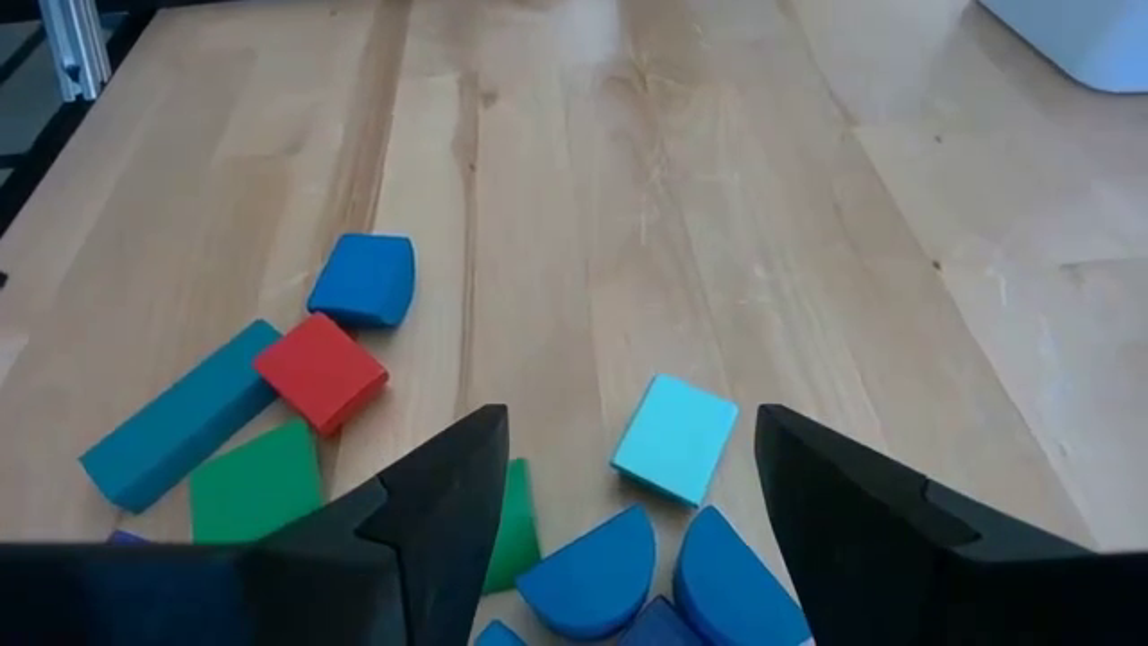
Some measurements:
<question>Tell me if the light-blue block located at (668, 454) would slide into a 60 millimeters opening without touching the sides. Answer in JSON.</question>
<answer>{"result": true}</answer>
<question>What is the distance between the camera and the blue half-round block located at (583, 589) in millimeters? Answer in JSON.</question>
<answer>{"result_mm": 147}</answer>
